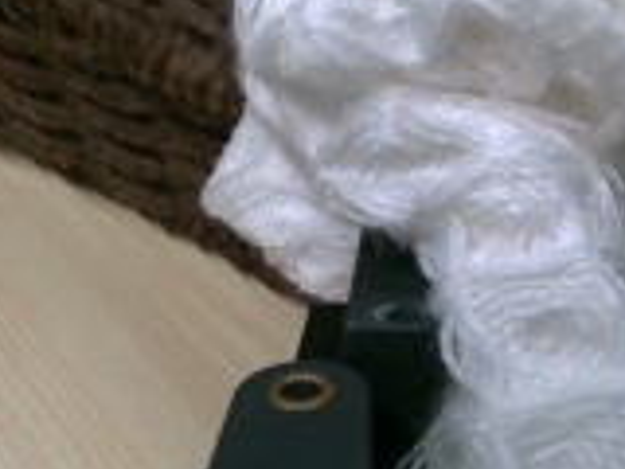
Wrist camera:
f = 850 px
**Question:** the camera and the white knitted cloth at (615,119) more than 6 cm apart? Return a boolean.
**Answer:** true

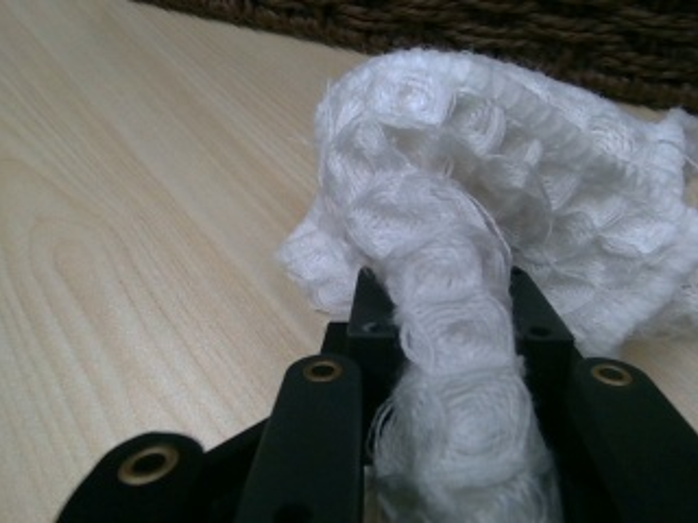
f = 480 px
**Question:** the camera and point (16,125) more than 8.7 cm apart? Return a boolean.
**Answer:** true

